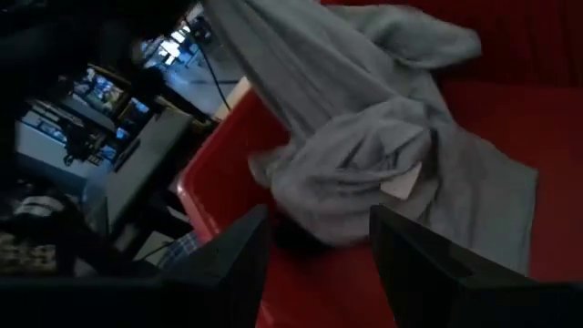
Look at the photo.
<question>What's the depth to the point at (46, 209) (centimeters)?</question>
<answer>43.9cm</answer>
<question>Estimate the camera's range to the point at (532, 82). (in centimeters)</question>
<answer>38.3cm</answer>
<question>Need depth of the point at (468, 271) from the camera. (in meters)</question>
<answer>0.060m</answer>
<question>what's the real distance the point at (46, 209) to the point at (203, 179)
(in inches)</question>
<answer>9.2in</answer>
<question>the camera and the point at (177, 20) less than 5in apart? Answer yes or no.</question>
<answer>No</answer>
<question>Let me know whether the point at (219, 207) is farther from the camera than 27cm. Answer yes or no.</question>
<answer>Yes</answer>
